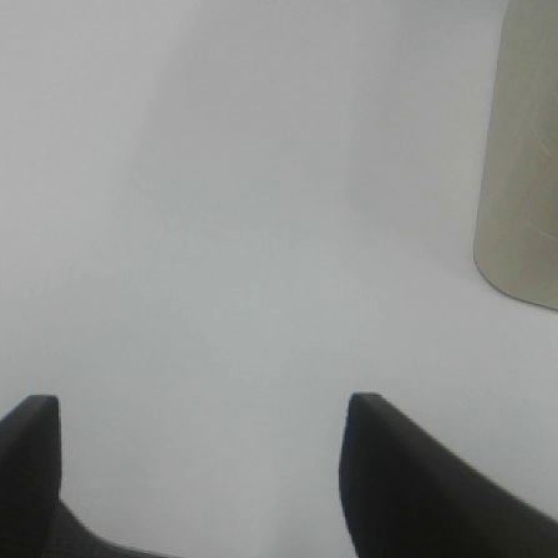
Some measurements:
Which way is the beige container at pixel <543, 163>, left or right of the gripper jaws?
right

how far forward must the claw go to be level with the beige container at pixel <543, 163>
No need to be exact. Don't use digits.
eight inches

